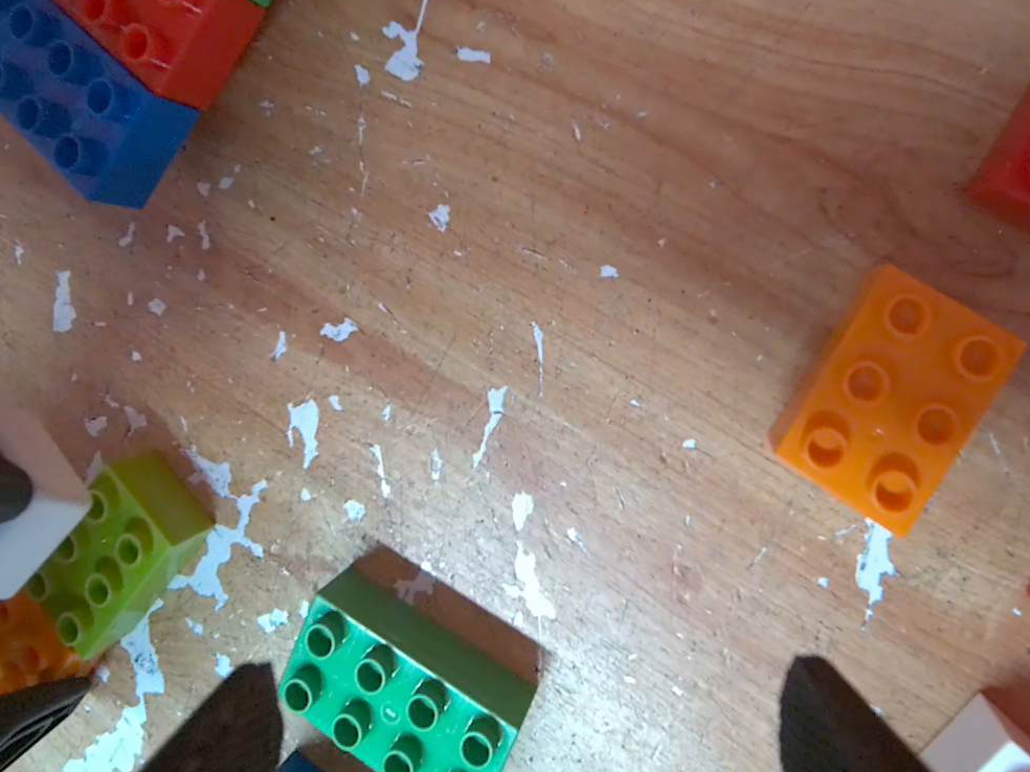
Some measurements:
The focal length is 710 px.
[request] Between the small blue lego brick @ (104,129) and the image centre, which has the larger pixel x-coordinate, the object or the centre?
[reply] the centre
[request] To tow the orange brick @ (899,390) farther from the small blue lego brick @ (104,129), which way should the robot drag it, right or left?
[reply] right
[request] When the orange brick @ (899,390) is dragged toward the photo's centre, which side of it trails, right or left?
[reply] right
